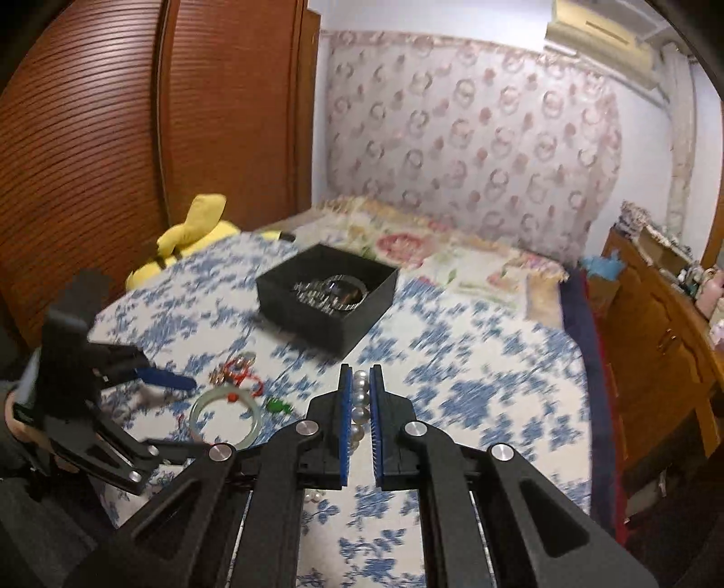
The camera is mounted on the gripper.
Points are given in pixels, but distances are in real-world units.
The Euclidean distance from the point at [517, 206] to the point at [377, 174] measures 4ft.
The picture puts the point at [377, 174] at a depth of 7ft.
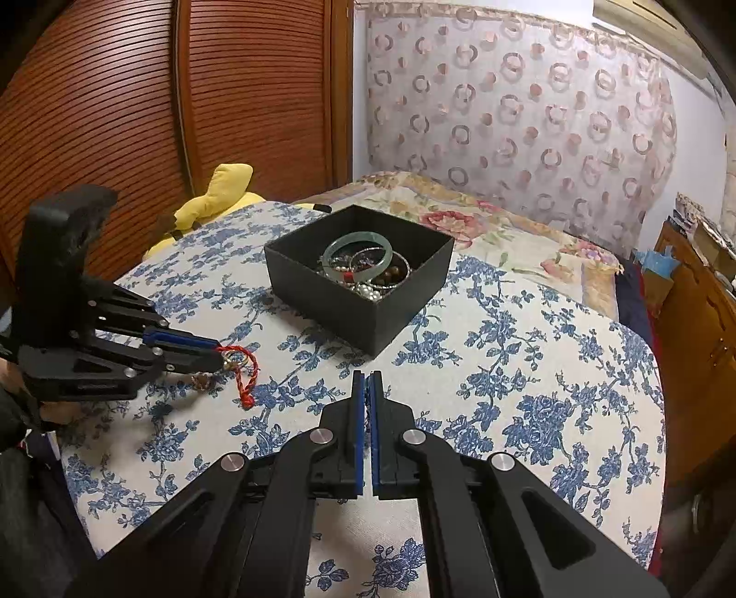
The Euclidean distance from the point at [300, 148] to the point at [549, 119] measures 5ft.
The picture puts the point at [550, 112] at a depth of 4ft.
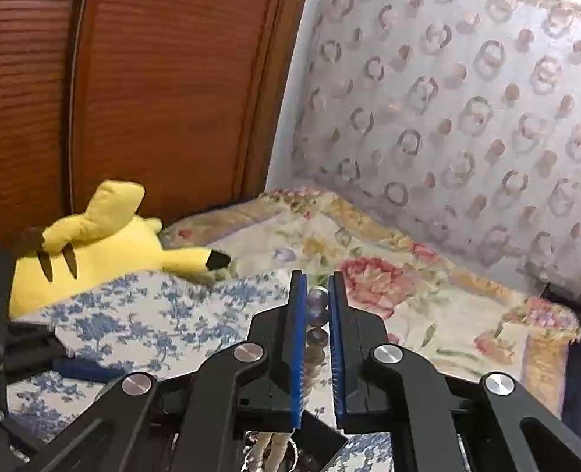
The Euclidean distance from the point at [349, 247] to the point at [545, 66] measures 5ft.
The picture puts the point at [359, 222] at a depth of 5ft.
